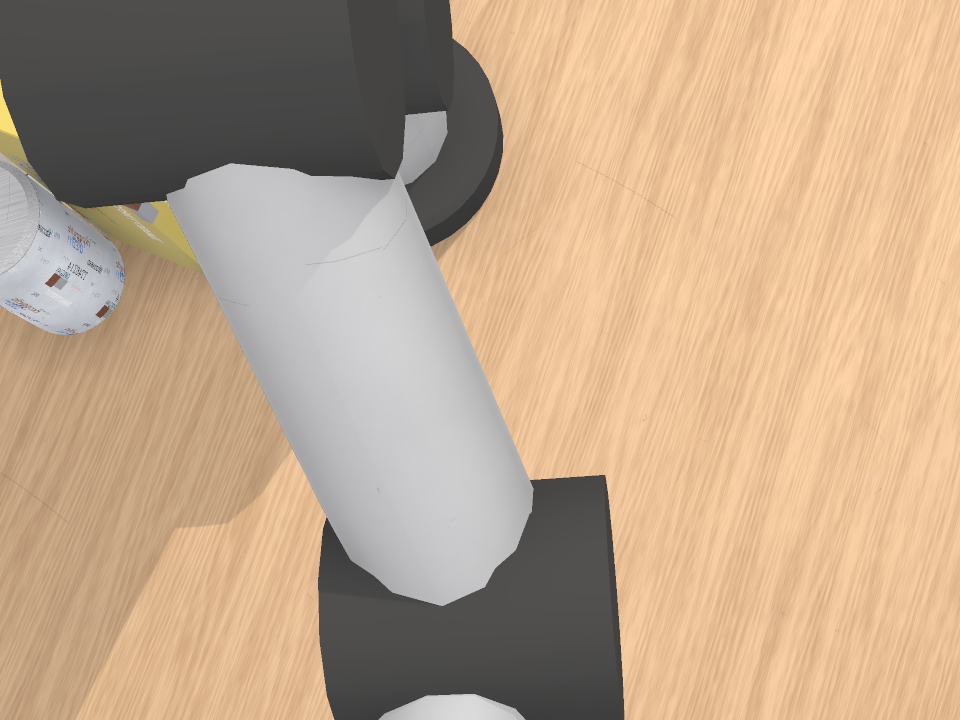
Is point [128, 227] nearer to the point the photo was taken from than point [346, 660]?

no

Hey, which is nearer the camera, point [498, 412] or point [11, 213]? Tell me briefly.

In the comparison between point [498, 412] and point [11, 213], the closer to the camera is point [498, 412].

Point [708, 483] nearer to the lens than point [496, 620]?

no

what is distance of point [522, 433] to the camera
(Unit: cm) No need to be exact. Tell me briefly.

The depth of point [522, 433] is 75 centimeters.

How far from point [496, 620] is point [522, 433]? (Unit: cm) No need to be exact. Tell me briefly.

In the real scene, point [522, 433] and point [496, 620] are separated by 25 centimeters, point to point.

